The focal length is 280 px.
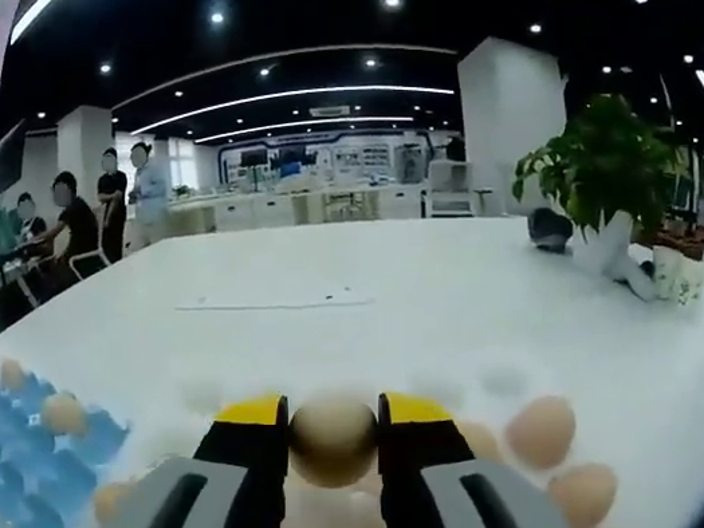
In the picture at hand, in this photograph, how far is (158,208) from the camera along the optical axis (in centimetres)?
238.7

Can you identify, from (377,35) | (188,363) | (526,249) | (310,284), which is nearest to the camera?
(188,363)

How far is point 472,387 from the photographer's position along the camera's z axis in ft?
0.678

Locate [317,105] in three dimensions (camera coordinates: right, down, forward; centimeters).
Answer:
(-65.1, -317.1, 498.2)

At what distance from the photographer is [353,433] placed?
8.7cm

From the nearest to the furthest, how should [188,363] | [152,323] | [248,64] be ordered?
1. [188,363]
2. [152,323]
3. [248,64]

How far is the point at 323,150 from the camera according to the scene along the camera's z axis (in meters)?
5.335

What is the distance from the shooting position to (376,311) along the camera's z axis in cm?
34.9

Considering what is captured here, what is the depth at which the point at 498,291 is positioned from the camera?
1.233 ft

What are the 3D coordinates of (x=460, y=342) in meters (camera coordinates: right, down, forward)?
(0.114, 0.081, 0.272)

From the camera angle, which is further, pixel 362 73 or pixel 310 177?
pixel 362 73

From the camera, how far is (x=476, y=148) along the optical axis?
128.51 inches

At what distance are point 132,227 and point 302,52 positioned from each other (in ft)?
10.661

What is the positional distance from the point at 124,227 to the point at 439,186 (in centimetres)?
359.0

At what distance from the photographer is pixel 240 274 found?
0.501m

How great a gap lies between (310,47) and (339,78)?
3.801 ft

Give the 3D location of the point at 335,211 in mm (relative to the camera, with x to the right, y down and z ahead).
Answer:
(-168, -565, 2982)

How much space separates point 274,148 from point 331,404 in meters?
5.964

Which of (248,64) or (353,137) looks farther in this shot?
(353,137)

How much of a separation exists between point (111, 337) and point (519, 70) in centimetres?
383.7

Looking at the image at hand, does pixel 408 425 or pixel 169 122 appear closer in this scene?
pixel 408 425

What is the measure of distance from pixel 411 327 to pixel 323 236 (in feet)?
1.597

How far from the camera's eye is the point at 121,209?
239.9 centimetres
